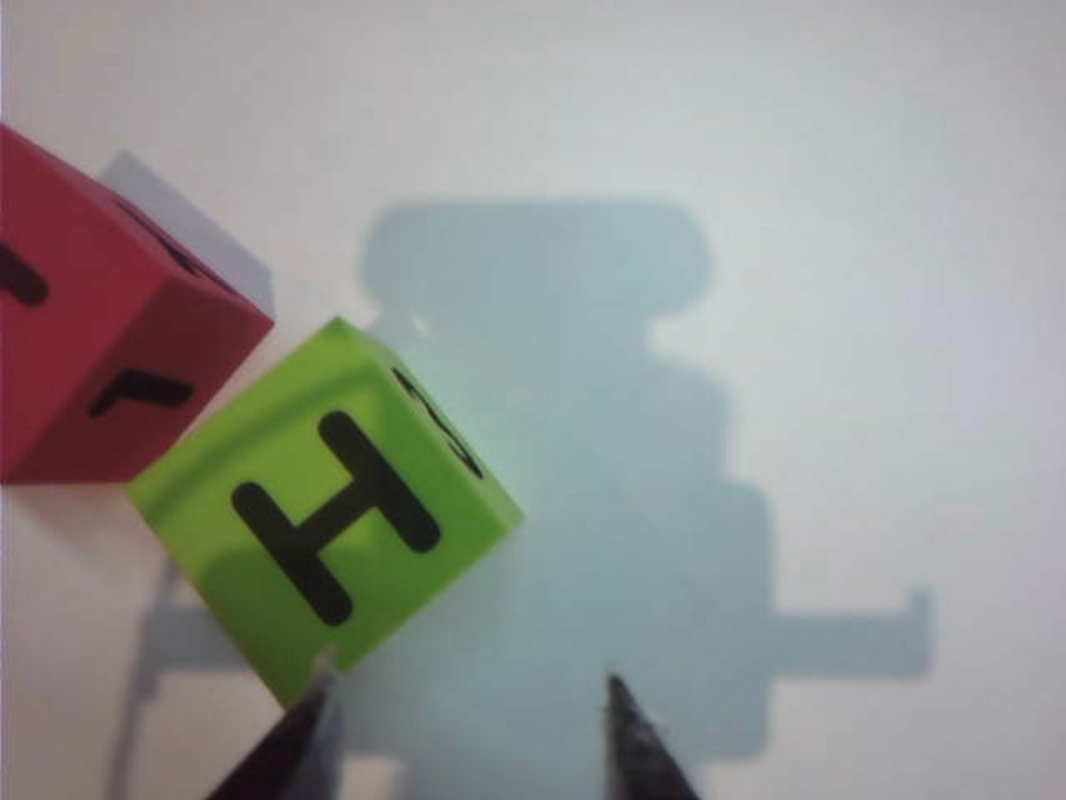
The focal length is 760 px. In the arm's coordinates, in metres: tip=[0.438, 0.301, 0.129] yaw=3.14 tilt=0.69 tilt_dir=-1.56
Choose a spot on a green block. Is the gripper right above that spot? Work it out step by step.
Green block: pixel (325, 509)
Where the gripper would land: (515, 603)
Error right in the image ≈ -0.032 m
Error up in the image ≈ 0.023 m
Image right, in the arm's axes = (cos(yaw), sin(yaw)) = (cos(3.14), sin(3.14)) = (-1.000, 0.002)
Image up, in the arm's axes = (-sin(yaw), cos(yaw)) = (-0.002, -1.000)
Move = error right * image right + error up * image up = -0.032 * (-1.000, 0.002) + 0.023 * (-0.002, -1.000) = (0.032, -0.023) m
New position = tip + move = (0.438, 0.301) + (0.032, -0.023) = (0.470, 0.278) m
Distance to move = sqrt(0.032^2 + (-0.023)^2) = 0.039 m
Lined up (within 0.02 m)? 0.039 >= 0.02, so no
